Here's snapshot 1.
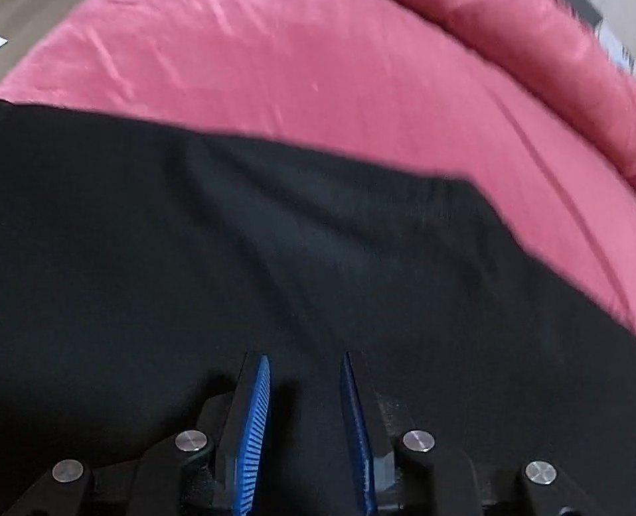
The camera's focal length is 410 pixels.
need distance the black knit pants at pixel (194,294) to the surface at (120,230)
4.1 centimetres
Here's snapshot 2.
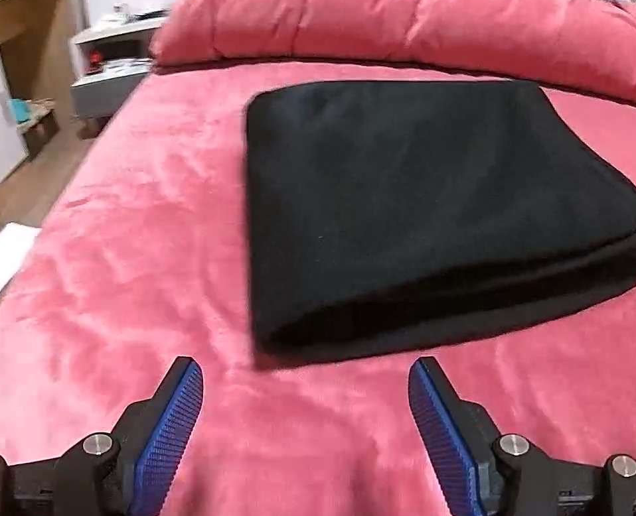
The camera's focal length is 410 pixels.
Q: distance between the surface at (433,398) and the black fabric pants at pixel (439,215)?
14.3 centimetres
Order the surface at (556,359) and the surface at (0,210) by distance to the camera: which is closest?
The surface at (556,359)
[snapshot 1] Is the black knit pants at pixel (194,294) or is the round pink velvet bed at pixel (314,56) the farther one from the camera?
The round pink velvet bed
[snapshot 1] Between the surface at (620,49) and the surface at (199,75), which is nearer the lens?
The surface at (199,75)
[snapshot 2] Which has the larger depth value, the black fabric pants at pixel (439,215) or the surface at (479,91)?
The surface at (479,91)
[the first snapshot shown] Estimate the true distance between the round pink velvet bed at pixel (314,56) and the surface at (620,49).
257.4 centimetres
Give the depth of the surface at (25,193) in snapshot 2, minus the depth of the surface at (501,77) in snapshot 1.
58.8 centimetres
